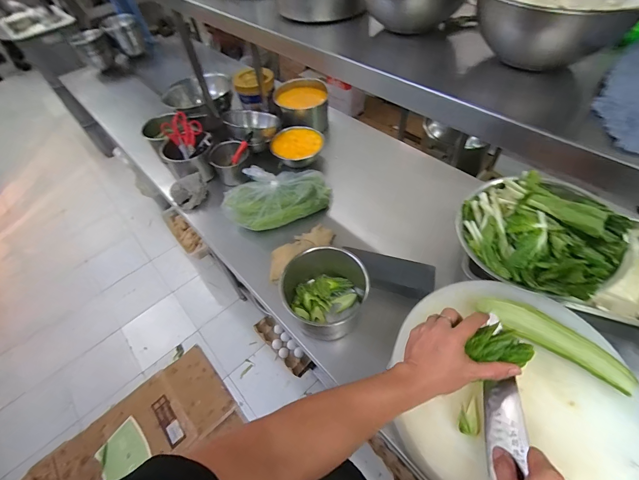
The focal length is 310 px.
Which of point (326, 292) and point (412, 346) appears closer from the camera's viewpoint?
point (412, 346)

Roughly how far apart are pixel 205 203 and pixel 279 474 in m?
0.839

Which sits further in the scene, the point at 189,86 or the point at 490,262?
the point at 189,86

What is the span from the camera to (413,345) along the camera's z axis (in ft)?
1.520

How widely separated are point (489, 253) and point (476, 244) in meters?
0.034

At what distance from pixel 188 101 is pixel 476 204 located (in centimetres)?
111.6

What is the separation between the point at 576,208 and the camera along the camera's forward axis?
0.609 meters

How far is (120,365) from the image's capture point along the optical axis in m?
1.690

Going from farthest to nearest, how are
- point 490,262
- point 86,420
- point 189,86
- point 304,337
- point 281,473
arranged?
point 86,420
point 189,86
point 304,337
point 490,262
point 281,473

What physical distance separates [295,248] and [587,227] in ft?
1.951

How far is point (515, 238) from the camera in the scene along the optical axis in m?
0.623

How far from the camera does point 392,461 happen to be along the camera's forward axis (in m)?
0.880

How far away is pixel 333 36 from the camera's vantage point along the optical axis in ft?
1.730

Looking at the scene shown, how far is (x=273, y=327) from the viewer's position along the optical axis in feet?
4.370

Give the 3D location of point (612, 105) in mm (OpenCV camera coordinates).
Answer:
(270, -125, 282)

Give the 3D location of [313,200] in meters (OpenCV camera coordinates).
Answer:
(-0.016, -0.109, 0.844)

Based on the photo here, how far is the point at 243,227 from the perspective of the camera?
84.5 centimetres

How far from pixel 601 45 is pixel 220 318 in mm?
1708

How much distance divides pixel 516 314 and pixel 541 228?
194mm

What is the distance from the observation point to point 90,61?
1.606 m

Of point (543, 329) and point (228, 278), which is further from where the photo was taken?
point (228, 278)

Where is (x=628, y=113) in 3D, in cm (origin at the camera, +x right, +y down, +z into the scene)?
(27.9, -11.4, 27.6)

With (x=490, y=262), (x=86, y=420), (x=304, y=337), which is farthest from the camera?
(x=86, y=420)
